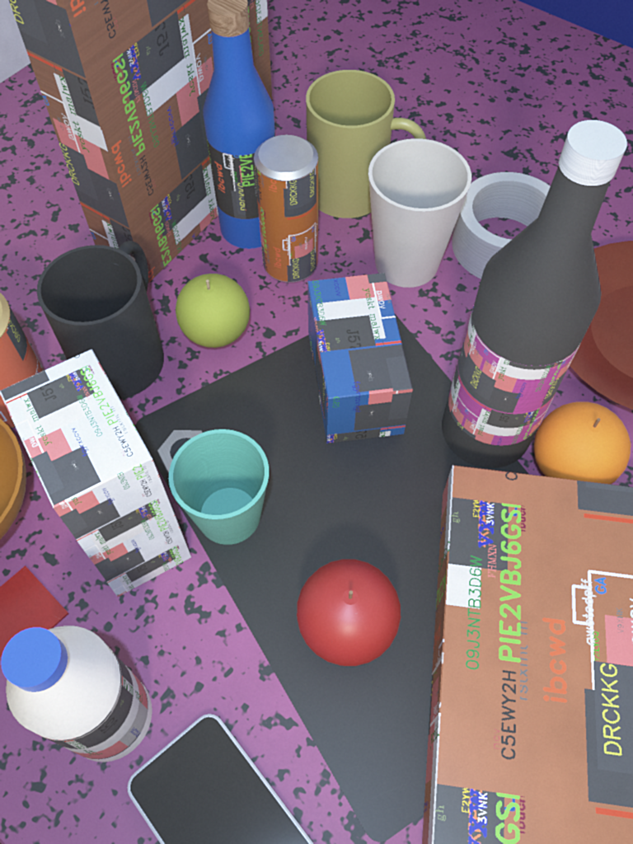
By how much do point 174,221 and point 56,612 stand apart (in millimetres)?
366

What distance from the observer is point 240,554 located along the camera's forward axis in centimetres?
60.4

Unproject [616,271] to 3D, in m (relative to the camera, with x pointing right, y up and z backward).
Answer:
(0.284, 0.143, -0.736)

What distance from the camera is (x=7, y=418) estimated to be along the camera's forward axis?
645 mm

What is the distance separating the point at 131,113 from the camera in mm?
603

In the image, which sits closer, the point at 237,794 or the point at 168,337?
the point at 237,794

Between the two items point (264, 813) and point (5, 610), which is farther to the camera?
point (5, 610)

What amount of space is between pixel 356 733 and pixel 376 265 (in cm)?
42.3

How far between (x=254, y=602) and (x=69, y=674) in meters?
0.191

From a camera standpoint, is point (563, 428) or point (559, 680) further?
point (563, 428)

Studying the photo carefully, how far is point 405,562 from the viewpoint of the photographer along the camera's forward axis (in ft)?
1.971

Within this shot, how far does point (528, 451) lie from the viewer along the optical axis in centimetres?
65.1

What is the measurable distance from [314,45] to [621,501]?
0.659 meters

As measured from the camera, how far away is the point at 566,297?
467mm

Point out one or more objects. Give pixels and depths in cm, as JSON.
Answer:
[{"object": "mug", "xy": [350, 143], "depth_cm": 70.4}, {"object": "can", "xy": [288, 206], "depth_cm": 65.3}]

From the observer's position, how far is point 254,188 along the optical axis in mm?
698

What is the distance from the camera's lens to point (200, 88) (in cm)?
66.0

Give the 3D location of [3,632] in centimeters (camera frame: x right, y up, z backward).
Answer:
(-23.0, -15.5, -57.2)
